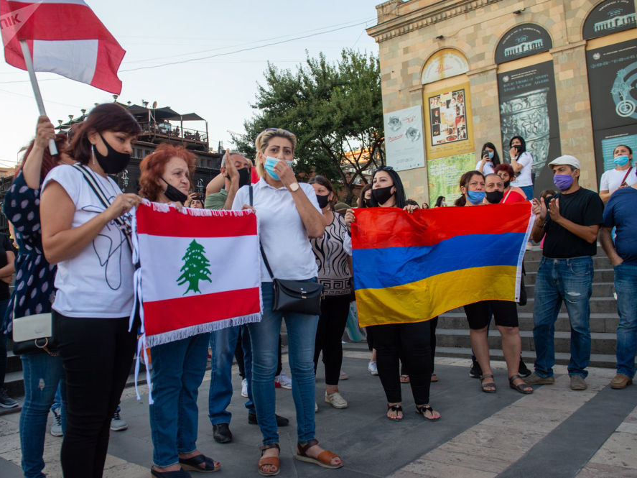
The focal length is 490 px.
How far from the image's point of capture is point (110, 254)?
7.57 ft

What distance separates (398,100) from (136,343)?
17.1 meters

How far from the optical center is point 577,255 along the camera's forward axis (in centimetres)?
470

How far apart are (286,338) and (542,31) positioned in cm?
1260

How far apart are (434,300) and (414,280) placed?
0.30m

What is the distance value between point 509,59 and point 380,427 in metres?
14.8

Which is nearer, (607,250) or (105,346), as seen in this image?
(105,346)

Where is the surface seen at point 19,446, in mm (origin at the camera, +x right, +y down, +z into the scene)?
(-2336, 1613, 3794)

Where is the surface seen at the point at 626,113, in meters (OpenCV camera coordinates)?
(8.50, -3.45, 13.42)

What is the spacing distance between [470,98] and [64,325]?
16434mm

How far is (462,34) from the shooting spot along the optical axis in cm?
1646

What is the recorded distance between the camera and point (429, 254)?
445 centimetres

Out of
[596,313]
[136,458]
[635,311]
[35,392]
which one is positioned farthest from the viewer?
[596,313]

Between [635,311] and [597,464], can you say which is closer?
[597,464]

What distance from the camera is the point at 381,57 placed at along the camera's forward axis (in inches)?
731

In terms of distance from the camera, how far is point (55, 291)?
2.79 metres

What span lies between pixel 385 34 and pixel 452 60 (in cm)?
306

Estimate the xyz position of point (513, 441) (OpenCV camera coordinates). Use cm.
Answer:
(132, 137, 330)

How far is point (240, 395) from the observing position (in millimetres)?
5074

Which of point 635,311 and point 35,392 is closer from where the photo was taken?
point 35,392

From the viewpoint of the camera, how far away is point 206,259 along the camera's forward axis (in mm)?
3064

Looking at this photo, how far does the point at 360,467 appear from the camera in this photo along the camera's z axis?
302 cm

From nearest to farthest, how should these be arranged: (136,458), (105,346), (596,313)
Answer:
(105,346) < (136,458) < (596,313)
